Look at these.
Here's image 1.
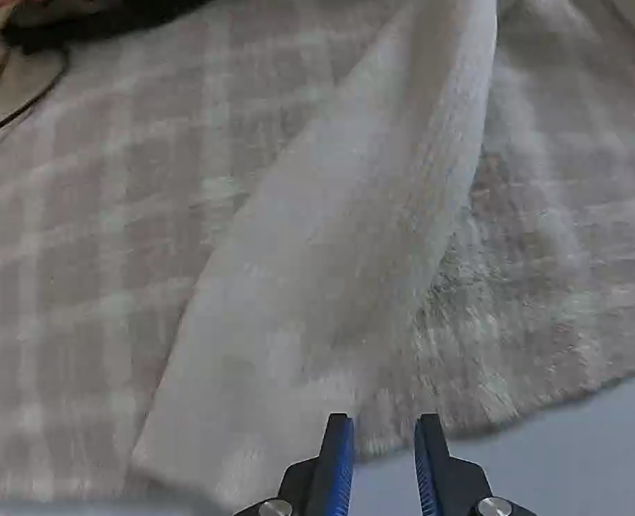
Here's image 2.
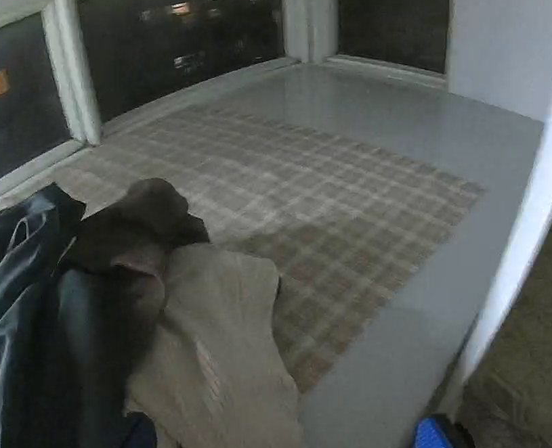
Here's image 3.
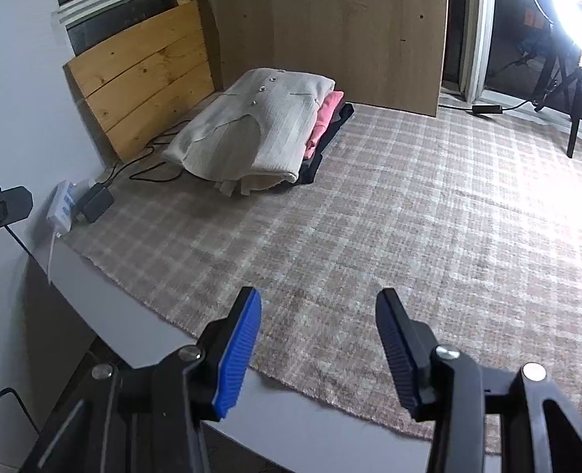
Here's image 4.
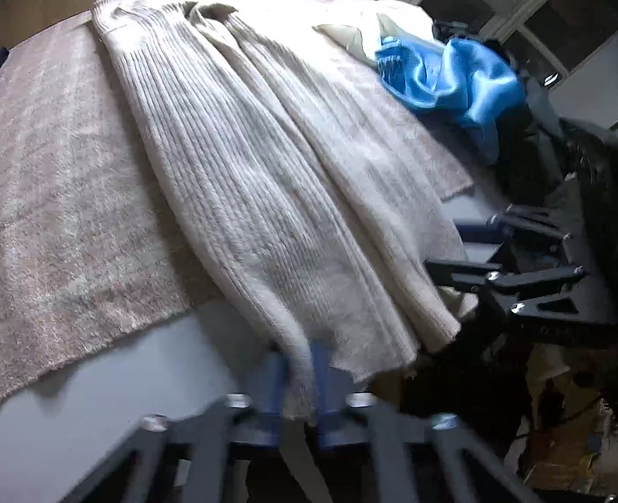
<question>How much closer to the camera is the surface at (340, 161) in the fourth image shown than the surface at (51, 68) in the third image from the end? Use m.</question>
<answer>0.516 m.</answer>
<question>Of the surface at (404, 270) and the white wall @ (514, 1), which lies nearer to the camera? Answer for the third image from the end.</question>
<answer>The surface at (404, 270).</answer>
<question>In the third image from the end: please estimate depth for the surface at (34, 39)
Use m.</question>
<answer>Roughly 0.613 m.</answer>
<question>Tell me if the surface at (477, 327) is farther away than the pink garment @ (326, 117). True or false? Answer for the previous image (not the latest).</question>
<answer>False.</answer>
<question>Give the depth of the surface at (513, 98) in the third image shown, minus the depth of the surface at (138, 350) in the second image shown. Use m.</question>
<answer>0.293 m.</answer>
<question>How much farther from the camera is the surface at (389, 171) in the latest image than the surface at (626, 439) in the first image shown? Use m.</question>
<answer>0.054 m.</answer>
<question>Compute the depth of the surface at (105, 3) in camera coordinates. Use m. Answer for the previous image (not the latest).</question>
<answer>Roughly 0.423 m.</answer>
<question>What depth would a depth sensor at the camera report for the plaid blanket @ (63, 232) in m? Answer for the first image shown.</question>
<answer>Roughly 0.162 m.</answer>
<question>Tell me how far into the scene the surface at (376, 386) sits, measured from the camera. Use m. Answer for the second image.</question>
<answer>Roughly 0.296 m.</answer>
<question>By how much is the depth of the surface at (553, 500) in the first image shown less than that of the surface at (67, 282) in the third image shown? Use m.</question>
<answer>0.266 m.</answer>
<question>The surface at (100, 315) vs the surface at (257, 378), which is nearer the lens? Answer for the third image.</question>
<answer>The surface at (257, 378).</answer>
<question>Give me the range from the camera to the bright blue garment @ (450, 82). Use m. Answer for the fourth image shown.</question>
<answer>Roughly 0.232 m.</answer>
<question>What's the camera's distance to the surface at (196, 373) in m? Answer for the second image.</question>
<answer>Roughly 0.199 m.</answer>
